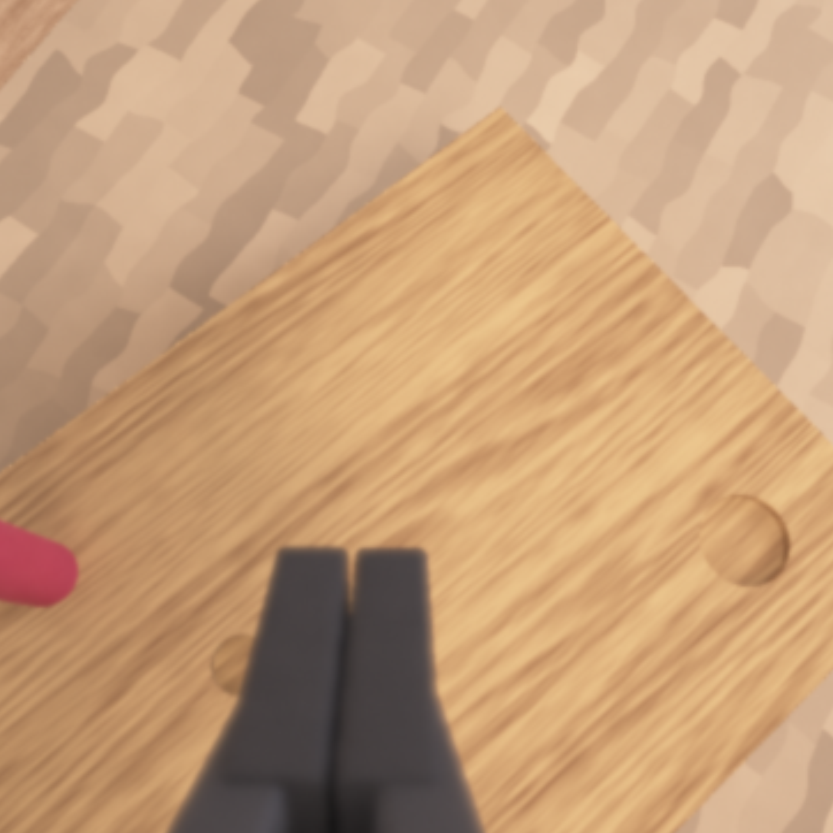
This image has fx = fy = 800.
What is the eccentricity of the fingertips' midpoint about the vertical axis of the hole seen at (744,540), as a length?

about 0.095 m

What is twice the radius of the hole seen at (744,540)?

about 0.022 m

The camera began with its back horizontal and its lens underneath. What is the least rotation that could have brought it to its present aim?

about 18°

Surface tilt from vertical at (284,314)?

about 90°

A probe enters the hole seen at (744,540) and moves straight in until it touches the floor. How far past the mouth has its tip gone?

about 0.003 m

